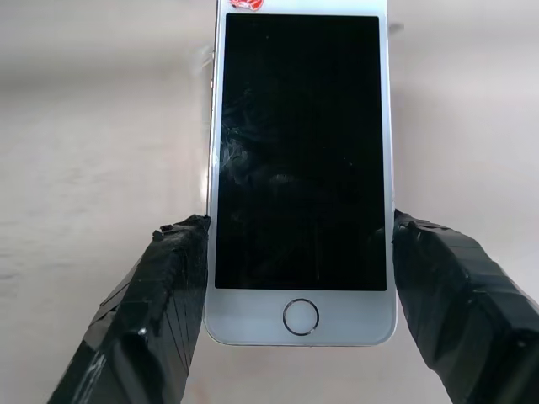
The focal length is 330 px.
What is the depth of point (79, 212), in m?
0.13
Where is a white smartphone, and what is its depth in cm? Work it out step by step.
Pixel: (300, 195)
Edge pixels: (210, 172), (392, 172)
Size in the image = 392 - 210 = 182 px
Real size ≈ 5.6 cm
Distance from the camera = focal length * real size / size in the image = 330 * 5.6 / 182 = 10.2 cm
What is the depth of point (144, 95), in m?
0.14
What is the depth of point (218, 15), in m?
0.11
